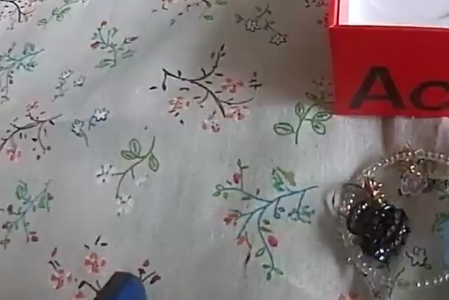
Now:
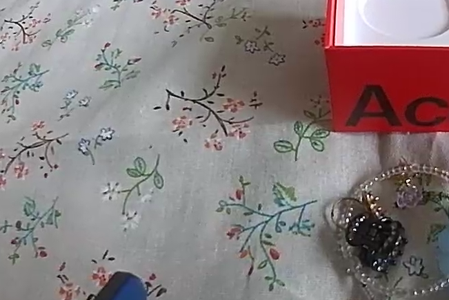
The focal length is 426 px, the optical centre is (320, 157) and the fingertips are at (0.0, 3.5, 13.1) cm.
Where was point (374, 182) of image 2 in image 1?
[377, 168]
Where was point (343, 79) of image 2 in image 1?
[347, 60]
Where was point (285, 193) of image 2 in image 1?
[285, 178]
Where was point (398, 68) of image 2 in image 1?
[404, 50]
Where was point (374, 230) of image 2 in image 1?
[376, 219]
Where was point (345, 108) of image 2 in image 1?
[349, 90]
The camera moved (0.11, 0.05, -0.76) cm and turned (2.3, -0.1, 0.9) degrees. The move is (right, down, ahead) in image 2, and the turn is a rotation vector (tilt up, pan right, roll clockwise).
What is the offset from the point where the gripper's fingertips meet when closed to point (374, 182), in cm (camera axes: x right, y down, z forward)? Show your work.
Match in image 1: (377, 168)
Lens distortion: small
With the camera's turn undone = (377, 168) rotated by (-2.3, 0.1, -0.9) degrees = (378, 184)
Disparity in x = 378 - 374 = 4 px, too small to triangulate
Depth: about 20.0 cm
Right of the camera = (x - centre x) * depth / focal length = (374 - 320) * 20.0 / 426 = 2.5 cm
Down from the camera = (y - centre y) * depth / focal length = (182 - 157) * 20.0 / 426 = 1.2 cm
From the fingertips = (right, down, depth) - fingertips = (2.5, 1.2, 20.0) - (0.0, 3.5, 13.1) = (2.5, -2.3, 6.9) cm
Between the fingers? no
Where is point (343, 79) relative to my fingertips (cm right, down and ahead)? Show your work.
Match in image 1: (347, 60)
Lens distortion: small
With the camera's turn undone = (347, 60) rotated by (-2.3, 0.1, -0.9) degrees = (346, 77)
Disparity in x = 346 - 343 = 3 px, too small to triangulate
Depth: about 18.2 cm
Right of the camera = (x - centre x) * depth / focal length = (343 - 320) * 18.2 / 426 = 1.0 cm
Down from the camera = (y - centre y) * depth / focal length = (79 - 157) * 18.2 / 426 = -3.3 cm
From the fingertips = (right, down, depth) - fingertips = (1.0, -3.3, 18.2) - (0.0, 3.5, 13.1) = (1.0, -6.8, 5.1) cm
Between the fingers? no
